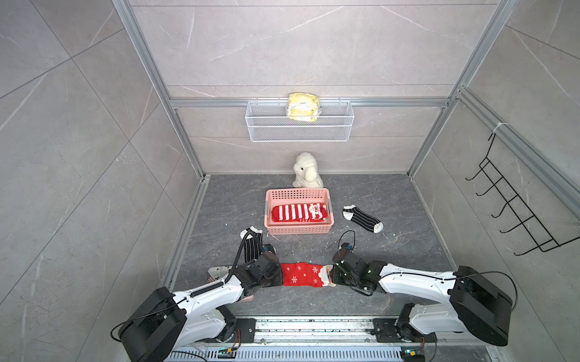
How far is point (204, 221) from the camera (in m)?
1.04
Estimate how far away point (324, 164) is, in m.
1.24
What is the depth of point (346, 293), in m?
0.83
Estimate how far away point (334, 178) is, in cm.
121.9
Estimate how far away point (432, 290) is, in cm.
48.4
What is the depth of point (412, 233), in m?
1.00
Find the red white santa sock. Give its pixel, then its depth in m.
(298, 212), 1.022 m
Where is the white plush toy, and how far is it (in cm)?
(305, 168), 99.5 cm
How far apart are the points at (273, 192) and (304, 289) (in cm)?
45.3
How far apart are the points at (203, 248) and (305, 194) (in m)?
0.52
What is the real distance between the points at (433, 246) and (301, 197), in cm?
62.4
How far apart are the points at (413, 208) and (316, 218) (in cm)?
49.3
